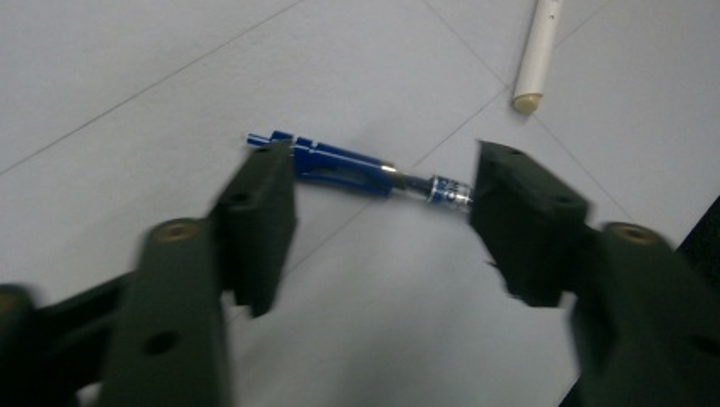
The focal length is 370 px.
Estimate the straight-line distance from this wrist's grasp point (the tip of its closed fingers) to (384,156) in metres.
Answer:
0.051

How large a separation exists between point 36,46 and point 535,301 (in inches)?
7.79

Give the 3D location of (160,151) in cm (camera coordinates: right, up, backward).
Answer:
(-7.7, 2.0, -14.2)

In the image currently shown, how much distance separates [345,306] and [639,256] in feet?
0.311

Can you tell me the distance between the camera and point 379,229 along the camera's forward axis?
0.484 ft

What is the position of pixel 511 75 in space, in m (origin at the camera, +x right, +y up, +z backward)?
(0.073, 0.062, -0.178)

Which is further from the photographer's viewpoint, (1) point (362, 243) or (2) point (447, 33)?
(2) point (447, 33)

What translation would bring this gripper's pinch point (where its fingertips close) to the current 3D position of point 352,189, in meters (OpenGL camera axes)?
(-0.008, 0.001, -0.042)

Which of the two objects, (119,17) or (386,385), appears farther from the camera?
(119,17)

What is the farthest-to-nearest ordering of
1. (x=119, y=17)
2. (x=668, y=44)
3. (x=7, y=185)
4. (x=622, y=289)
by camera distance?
(x=668, y=44) > (x=119, y=17) > (x=7, y=185) > (x=622, y=289)

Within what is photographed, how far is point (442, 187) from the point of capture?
149 millimetres

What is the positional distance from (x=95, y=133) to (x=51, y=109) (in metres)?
0.019

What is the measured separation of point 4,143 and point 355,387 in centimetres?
15.5

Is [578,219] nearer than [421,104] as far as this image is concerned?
Yes

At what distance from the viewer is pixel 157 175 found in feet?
0.458

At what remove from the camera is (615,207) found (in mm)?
168

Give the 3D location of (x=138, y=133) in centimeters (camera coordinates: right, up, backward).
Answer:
(-8.6, 2.8, -14.2)

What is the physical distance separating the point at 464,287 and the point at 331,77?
0.105 meters

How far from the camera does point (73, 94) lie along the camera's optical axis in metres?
0.142

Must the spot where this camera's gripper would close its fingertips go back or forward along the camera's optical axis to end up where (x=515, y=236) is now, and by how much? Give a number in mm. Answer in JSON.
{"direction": "back", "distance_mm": 20}

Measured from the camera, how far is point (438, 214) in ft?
0.503

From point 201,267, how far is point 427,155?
11.4 cm

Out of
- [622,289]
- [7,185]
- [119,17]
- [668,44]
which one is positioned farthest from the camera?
[668,44]

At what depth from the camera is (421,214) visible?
5.99 inches

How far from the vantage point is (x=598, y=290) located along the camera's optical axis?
0.069 meters

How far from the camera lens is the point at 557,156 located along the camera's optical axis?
17.0 cm

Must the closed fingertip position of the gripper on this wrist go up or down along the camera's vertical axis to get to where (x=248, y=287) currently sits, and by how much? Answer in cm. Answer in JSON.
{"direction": "down", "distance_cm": 2.4}
